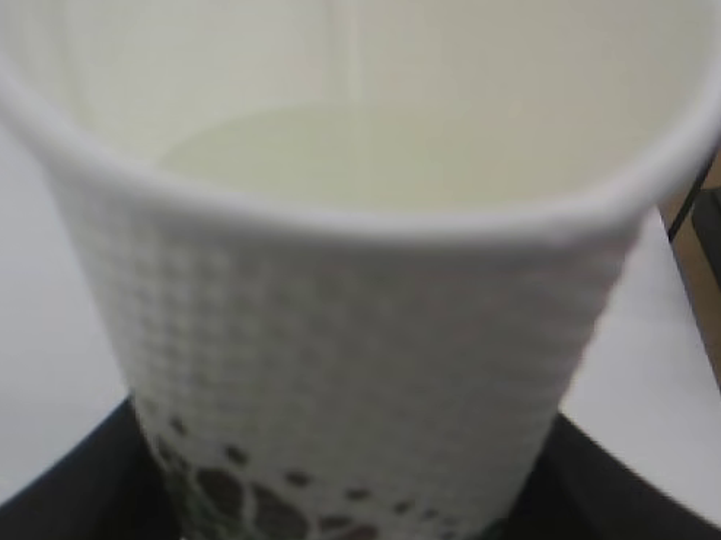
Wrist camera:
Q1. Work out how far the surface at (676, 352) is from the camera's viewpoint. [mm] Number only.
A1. 383

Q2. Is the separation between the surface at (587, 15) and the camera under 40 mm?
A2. no

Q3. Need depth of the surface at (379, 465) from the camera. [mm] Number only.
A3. 71

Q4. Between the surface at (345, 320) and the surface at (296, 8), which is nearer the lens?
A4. surface at (345, 320)

